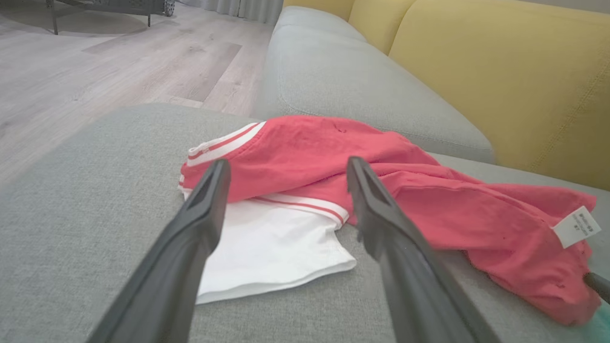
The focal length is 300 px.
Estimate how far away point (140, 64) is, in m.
1.52
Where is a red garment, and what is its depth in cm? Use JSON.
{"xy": [287, 153], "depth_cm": 28.5}
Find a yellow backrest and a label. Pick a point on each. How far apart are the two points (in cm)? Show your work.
Yellow backrest: pixel (554, 74), depth ≈ 62.6 cm
Label: pixel (578, 227), depth ≈ 22.8 cm
Difference across the image ≈ 41.1 cm
Depth difference = 62.6 − 22.8 = 39.8 cm
Distance = √(difference across the image² + depth difference²) = √(41.1² + 39.8²) = 57.2 cm
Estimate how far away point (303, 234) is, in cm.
24.6
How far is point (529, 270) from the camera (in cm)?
22.5
